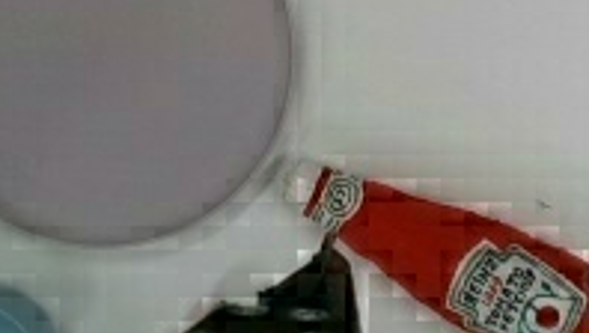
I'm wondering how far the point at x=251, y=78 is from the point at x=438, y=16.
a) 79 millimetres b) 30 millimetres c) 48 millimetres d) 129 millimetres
d)
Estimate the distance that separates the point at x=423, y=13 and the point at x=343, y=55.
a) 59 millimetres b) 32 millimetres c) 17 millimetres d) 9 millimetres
a)
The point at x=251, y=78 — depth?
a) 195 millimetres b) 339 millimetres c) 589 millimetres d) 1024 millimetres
c)
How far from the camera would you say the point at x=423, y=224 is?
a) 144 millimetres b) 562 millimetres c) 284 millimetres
b)
